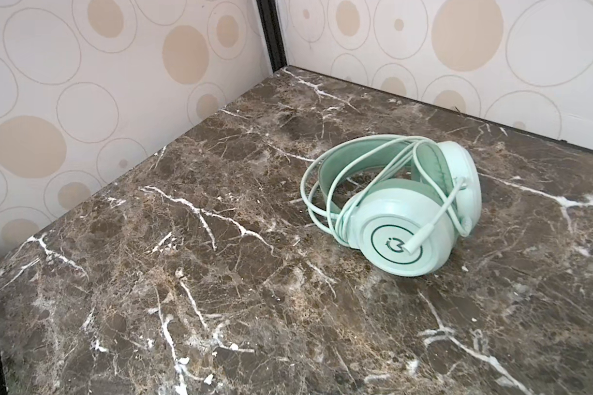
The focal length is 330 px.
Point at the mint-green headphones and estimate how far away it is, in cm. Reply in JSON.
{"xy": [397, 221], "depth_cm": 31.0}
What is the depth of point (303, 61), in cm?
77.4
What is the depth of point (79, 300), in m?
0.45
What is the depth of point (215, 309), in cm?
39.5
